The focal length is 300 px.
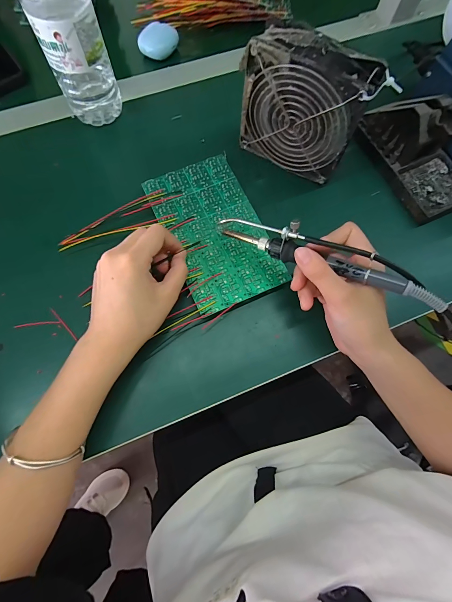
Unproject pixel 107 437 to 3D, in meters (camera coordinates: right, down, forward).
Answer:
(-0.108, 0.124, 0.272)

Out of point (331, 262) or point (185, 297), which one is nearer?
point (331, 262)

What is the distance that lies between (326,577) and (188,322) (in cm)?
21.8

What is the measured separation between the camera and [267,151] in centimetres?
36.0

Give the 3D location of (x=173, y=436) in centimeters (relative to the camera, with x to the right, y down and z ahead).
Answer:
(-8.2, 21.1, 46.6)

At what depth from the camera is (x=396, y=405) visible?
293 mm

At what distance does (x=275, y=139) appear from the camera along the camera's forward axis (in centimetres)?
34.0

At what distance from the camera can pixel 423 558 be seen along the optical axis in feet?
0.632

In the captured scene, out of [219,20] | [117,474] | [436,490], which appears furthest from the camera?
[117,474]

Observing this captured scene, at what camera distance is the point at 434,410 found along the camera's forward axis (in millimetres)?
265

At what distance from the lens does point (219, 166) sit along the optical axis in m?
0.351

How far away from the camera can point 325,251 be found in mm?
266

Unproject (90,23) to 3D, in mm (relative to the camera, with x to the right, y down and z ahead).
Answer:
(-132, -270, 292)

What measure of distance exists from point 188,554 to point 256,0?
0.702 meters

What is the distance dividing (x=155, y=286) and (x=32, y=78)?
0.389 metres

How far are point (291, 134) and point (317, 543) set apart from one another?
382mm

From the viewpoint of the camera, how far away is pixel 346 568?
20.5cm

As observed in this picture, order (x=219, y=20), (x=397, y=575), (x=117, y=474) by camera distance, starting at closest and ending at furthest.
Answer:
1. (x=397, y=575)
2. (x=219, y=20)
3. (x=117, y=474)

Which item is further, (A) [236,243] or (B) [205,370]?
(A) [236,243]

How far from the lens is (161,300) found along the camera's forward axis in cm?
26.7

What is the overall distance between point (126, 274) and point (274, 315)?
0.155 meters

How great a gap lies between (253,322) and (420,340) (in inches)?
39.72

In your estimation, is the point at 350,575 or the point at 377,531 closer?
the point at 350,575
